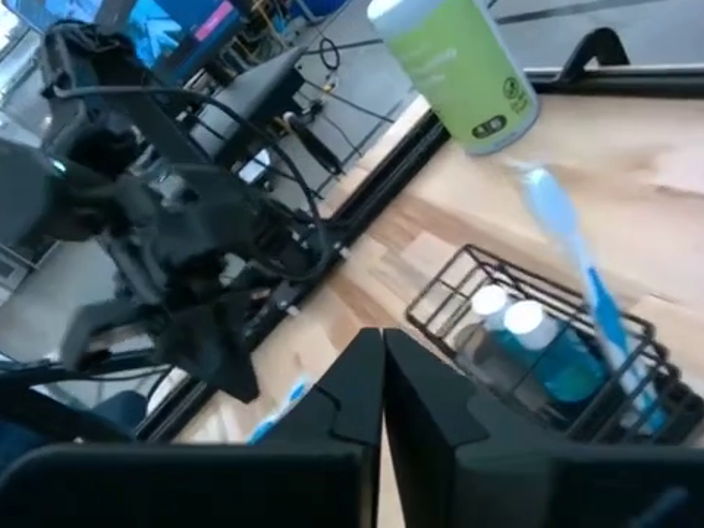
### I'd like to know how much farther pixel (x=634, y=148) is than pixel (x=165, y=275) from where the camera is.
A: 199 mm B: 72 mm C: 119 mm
C

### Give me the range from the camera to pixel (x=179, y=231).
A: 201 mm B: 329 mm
B

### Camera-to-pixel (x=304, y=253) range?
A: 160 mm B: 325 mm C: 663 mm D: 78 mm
C

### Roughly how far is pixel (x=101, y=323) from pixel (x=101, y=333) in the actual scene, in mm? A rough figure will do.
11 mm

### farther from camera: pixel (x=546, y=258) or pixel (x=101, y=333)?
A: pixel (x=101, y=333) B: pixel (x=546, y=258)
B

